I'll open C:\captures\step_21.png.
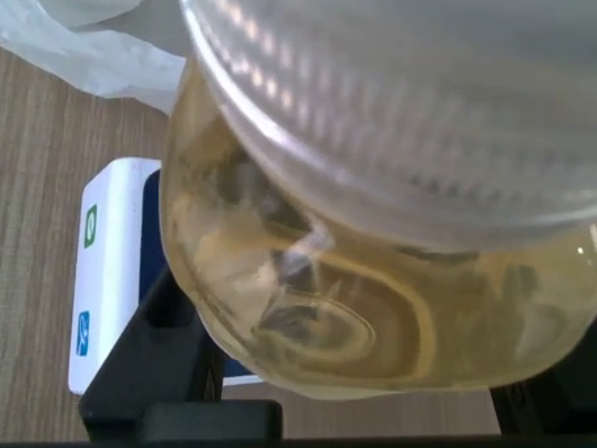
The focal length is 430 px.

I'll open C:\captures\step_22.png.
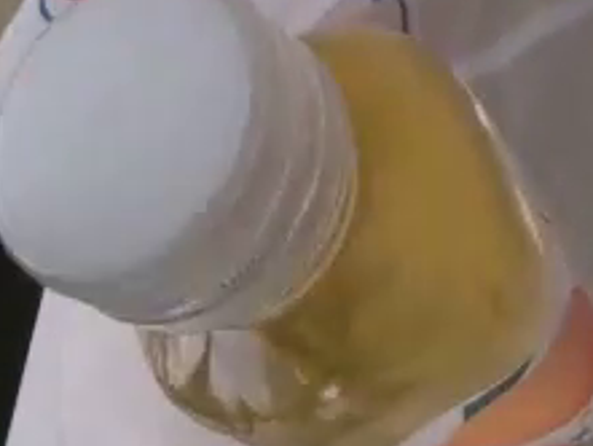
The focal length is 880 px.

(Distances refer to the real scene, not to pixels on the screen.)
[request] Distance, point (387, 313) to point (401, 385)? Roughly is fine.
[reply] 1cm
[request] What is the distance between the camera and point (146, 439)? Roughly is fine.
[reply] 23cm
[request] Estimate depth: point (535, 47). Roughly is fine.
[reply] 26cm
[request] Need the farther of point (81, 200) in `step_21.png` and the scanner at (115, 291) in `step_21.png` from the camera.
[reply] point (81, 200) in `step_21.png`
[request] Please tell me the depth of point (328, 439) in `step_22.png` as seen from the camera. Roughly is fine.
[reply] 12cm
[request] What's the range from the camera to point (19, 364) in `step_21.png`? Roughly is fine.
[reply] 18cm
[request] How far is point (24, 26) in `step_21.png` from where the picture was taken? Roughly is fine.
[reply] 16cm
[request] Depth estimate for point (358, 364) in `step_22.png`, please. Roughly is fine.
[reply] 11cm
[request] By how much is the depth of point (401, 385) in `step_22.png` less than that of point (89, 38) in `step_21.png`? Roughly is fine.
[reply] 5cm
